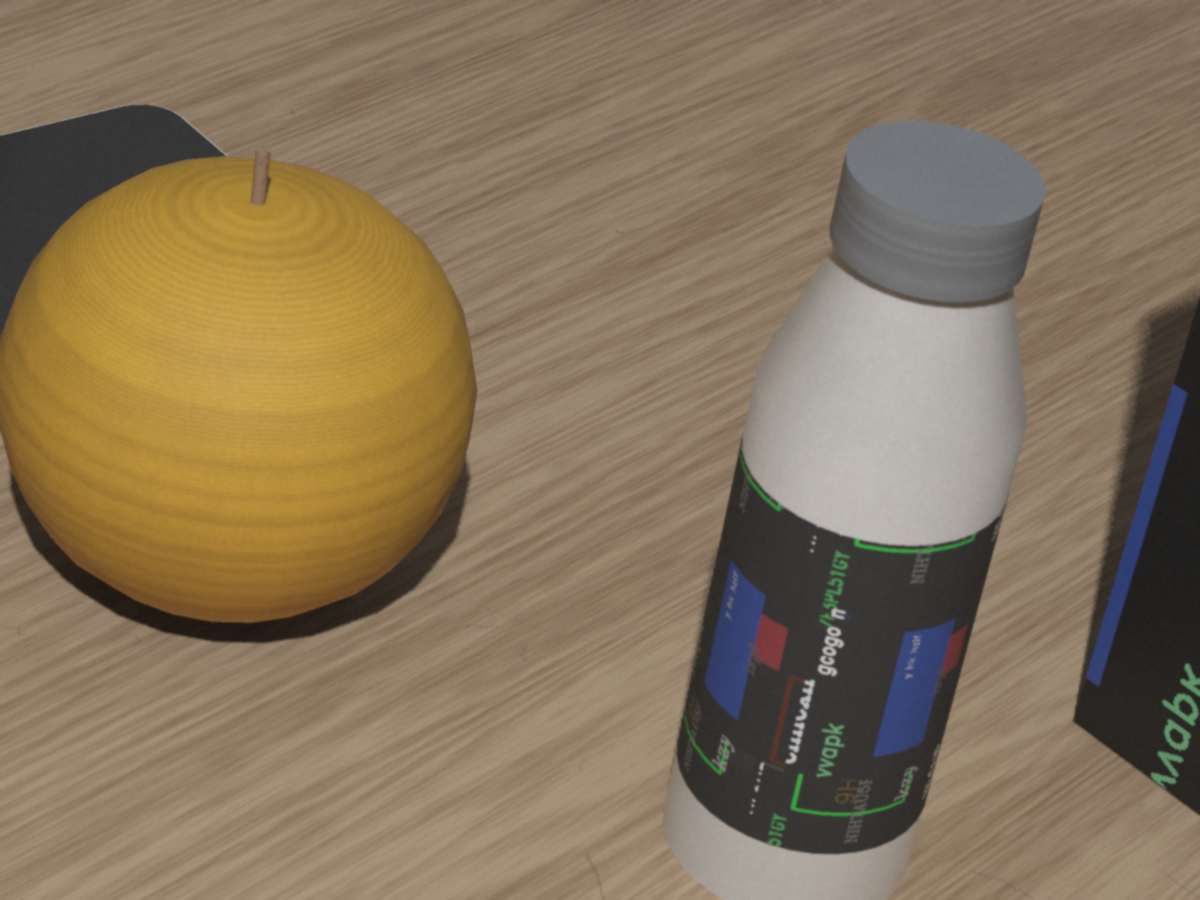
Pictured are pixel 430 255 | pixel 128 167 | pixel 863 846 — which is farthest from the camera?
pixel 128 167

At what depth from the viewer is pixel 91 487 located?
1.816 ft

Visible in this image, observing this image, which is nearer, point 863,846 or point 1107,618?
point 863,846

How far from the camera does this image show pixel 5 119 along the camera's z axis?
2.367ft

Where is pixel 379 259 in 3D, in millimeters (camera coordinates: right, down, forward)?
(-37, -32, 563)

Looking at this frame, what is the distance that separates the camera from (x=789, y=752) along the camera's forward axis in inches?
20.94

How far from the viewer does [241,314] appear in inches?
21.51

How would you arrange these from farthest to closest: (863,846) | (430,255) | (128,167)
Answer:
(128,167)
(430,255)
(863,846)

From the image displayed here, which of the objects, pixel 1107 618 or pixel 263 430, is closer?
pixel 263 430

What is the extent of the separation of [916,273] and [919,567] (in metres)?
0.05

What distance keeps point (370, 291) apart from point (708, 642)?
3.23 inches

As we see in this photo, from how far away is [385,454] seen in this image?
0.56 m

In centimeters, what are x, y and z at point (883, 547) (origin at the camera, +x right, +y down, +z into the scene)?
(4.3, 1.5, 50.7)

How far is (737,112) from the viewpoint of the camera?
0.77 m

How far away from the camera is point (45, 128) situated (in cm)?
70.5

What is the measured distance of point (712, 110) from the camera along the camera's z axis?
30.37 inches

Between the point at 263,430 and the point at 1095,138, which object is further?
the point at 1095,138

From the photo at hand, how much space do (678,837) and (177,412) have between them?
109 millimetres

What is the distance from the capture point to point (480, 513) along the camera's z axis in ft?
2.07

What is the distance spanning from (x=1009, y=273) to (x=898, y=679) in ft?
0.23

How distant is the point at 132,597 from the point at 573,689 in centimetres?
7.9

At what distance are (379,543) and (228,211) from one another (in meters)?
0.06

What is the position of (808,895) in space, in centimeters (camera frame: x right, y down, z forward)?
(3.4, 7.3, 54.8)
